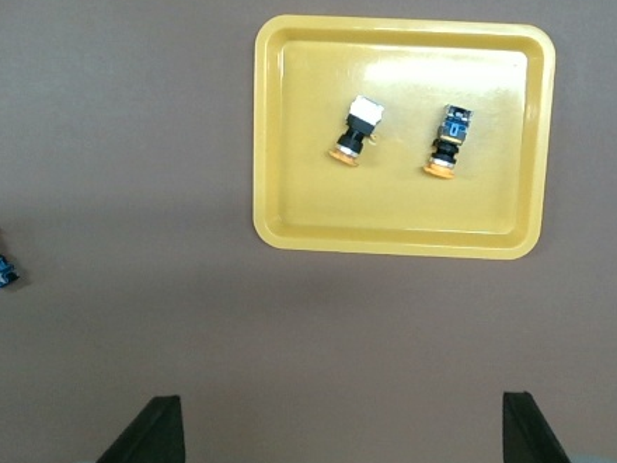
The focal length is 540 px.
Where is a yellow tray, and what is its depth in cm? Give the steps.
Position in the image: (314, 62)
Edge pixels: (254, 130), (547, 143)
Size in pixels = √((547 - 254)² + (143 - 130)²) = 293 px
Real size ≈ 33.4 cm
Distance from the camera = focal length × real size / size in pixels = 540 × 33.4 / 293 = 61.6 cm
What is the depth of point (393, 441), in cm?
69.7
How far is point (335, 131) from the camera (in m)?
0.645
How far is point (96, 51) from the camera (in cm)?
64.2
